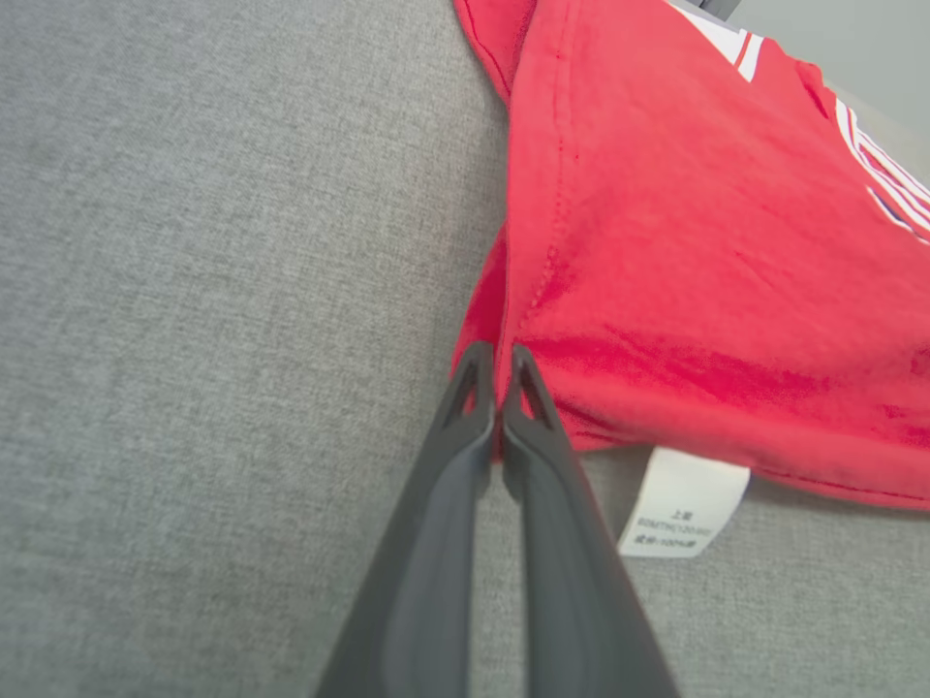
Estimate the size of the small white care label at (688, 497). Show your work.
Physical size ≈ 2.9 cm
Endpoints: (666, 557), (703, 458)
Apparent size = √((703 - 666)² + (557 - 458)²) = 106 px
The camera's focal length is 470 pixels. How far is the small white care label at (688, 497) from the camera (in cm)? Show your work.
Distance = focal length · physical size / apparent size = 470 · 2.9 / 106 = 12.9 cm
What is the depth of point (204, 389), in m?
0.105
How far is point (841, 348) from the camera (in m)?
0.157
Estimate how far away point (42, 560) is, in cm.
8.6
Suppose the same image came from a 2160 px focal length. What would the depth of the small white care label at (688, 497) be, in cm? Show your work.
Distance = focal length · physical size / apparent size = 2160 · 2.9 / 106 = 59.1 cm
